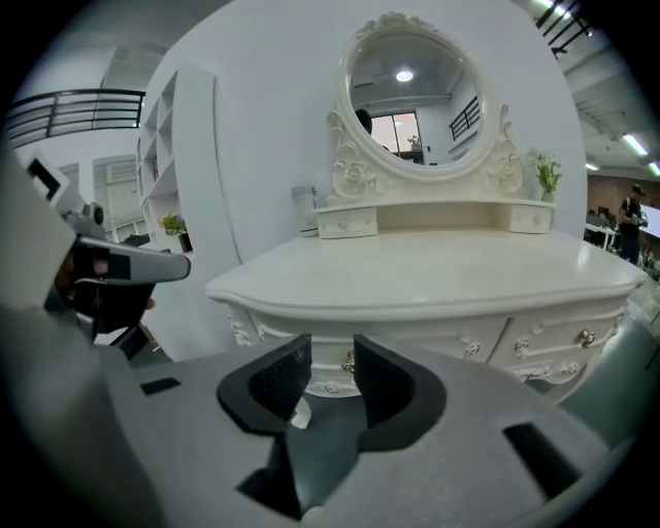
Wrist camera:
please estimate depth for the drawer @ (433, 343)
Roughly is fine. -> 161 millimetres
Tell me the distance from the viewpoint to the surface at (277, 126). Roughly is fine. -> 511 millimetres
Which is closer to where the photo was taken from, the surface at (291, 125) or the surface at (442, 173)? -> the surface at (442, 173)
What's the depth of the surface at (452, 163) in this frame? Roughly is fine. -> 361 millimetres
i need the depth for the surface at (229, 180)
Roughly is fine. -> 691 millimetres
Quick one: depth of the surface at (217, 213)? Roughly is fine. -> 709 millimetres
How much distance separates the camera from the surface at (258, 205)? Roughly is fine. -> 687 millimetres
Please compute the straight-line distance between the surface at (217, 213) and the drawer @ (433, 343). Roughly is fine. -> 991 millimetres
